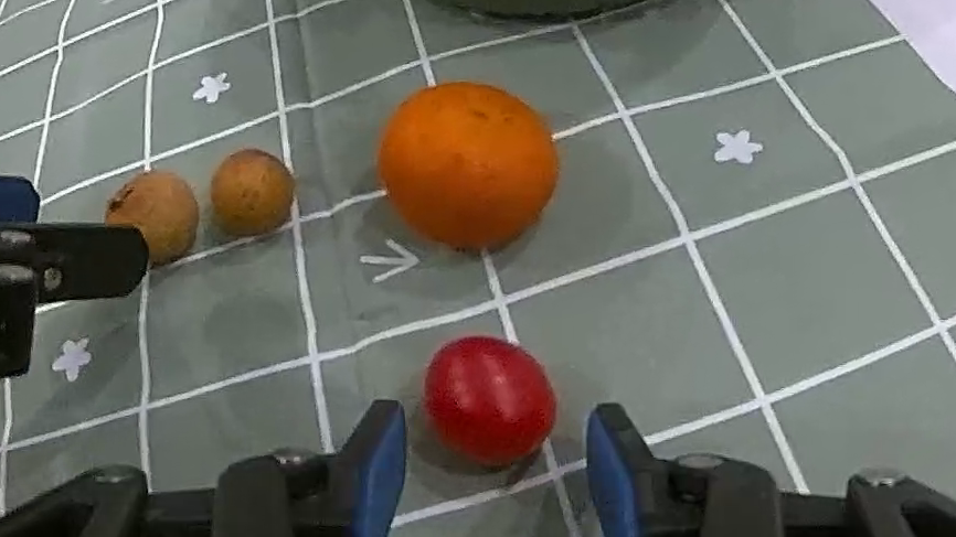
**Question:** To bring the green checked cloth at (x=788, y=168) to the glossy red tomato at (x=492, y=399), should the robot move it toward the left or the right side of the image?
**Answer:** Left.

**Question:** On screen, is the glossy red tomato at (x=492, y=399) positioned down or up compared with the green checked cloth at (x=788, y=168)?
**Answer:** Down.

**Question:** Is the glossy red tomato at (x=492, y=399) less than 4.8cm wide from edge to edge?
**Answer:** Yes.

